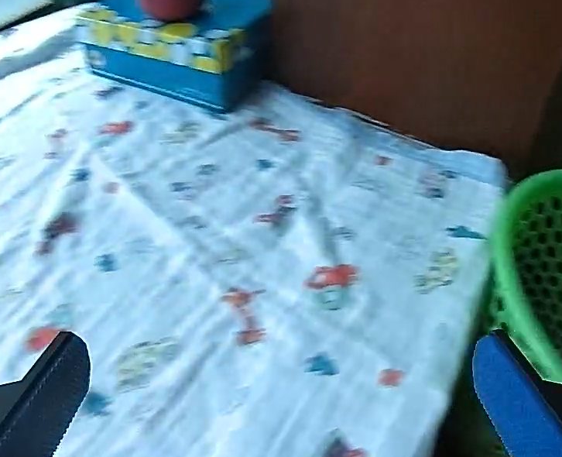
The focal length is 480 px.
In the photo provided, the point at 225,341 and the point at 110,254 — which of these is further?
the point at 110,254

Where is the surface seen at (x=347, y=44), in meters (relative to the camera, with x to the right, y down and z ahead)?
(0.068, -0.183, 0.450)

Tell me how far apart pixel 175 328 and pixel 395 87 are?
1.020ft

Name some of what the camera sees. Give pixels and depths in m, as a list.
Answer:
- box (174,54): 0.459 m
- sheet (122,294): 0.337 m

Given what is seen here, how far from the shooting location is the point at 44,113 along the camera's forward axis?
49.8 cm

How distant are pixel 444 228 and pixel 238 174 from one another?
0.19 meters

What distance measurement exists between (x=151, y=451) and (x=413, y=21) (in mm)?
407

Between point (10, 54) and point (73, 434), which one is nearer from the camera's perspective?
point (73, 434)

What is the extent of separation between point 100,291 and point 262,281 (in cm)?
12.2

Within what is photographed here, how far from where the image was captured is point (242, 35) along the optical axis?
458 mm

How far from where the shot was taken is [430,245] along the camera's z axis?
0.37m

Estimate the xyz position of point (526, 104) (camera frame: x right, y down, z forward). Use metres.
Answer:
(0.227, -0.112, 0.388)

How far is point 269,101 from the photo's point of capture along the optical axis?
1.668 ft

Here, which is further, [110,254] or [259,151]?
[259,151]

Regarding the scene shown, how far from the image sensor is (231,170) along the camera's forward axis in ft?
1.43

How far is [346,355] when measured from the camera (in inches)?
11.97

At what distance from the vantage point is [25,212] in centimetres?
38.7

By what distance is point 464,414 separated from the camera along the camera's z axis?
1.231 ft
